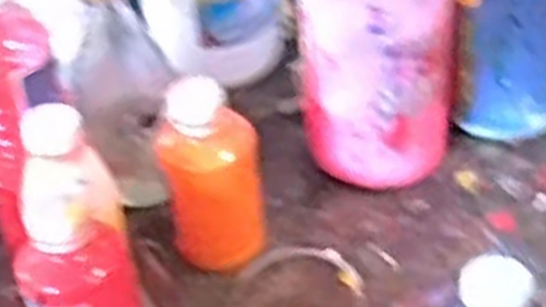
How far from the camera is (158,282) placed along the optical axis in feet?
2.286

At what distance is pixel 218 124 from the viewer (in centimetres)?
67.5

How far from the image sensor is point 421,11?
0.672 meters

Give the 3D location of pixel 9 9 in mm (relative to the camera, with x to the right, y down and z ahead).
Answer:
(-155, -85, 643)

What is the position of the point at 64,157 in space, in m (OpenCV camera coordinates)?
(-0.120, 0.002, 0.624)

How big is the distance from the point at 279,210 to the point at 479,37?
0.181m

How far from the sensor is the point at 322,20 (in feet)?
2.289

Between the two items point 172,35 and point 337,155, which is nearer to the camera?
point 337,155

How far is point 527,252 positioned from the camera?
0.713 meters

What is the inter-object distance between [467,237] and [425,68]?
4.59 inches

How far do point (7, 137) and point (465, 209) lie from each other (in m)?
0.311

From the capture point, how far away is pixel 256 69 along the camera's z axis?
0.888 meters

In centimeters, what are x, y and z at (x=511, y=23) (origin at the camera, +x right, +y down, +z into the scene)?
(15.8, -8.6, 73.2)

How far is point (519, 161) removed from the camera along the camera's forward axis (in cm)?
78.0

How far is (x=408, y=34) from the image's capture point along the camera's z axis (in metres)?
0.681

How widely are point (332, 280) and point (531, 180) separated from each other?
16.2cm

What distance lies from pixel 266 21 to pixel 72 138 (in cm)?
27.6

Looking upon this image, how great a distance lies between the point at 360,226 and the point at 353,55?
12.2 centimetres

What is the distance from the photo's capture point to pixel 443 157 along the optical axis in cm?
78.0
